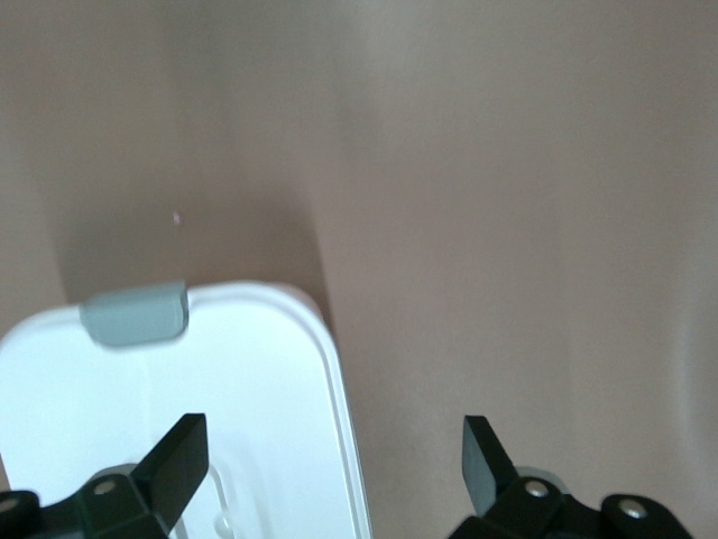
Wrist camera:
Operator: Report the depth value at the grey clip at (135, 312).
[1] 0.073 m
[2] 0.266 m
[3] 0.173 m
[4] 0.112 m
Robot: [2] 0.266 m
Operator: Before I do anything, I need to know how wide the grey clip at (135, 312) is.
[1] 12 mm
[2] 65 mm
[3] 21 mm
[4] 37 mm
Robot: [4] 37 mm
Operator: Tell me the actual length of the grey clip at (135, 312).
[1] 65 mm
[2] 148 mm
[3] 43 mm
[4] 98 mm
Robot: [1] 65 mm
